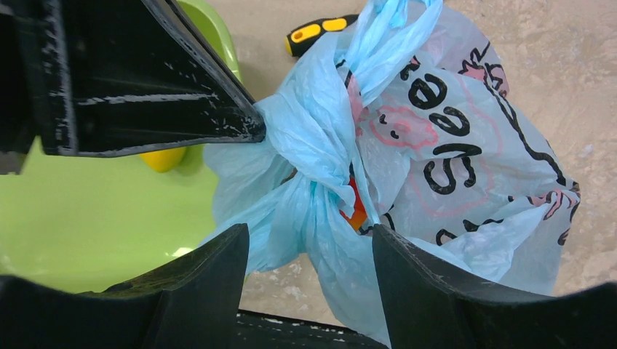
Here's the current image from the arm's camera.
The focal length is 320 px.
Work out how far pixel column 471, row 147 is from the camera's viewpoint. [mm] Answer: 181mm
In terms of distance from the camera, by what margin does pixel column 578, row 248 exceed pixel column 403, row 142? [mm] Answer: 118mm
What's the additional depth of pixel column 423, row 227 compared with pixel column 207, row 266? [mm] Answer: 109mm
